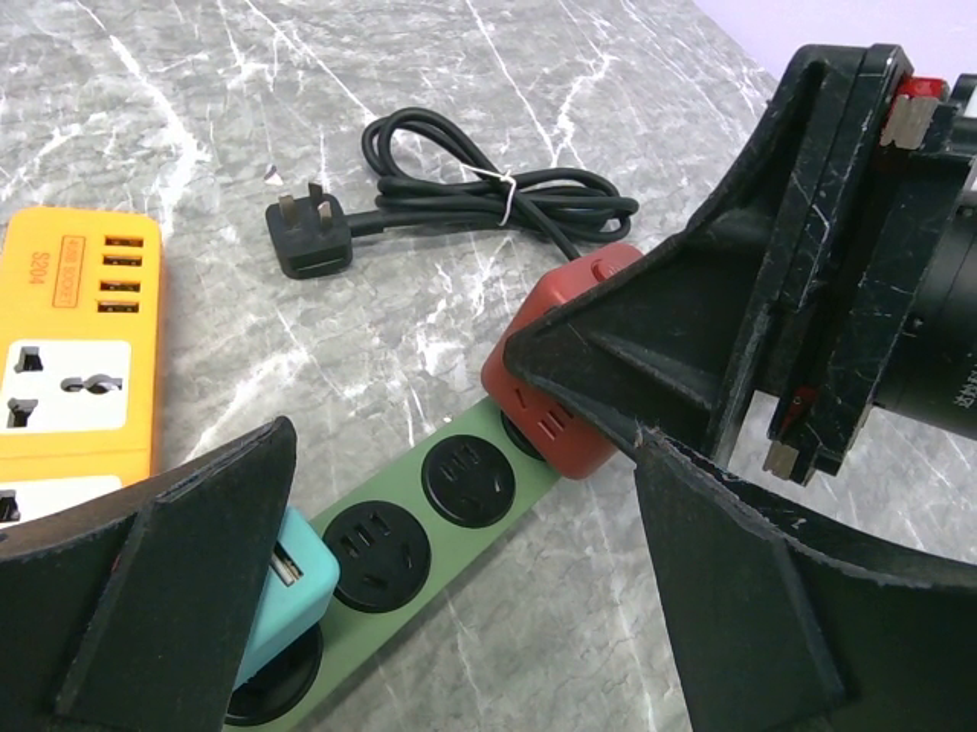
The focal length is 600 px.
Determine the axial distance between the fingertips and the red plug.
(a) 1.7 cm
(b) 5.3 cm
(c) 3.0 cm
c
Does the extended centerline of the gripper come within 2 cm of the red plug?
(a) Yes
(b) No
b
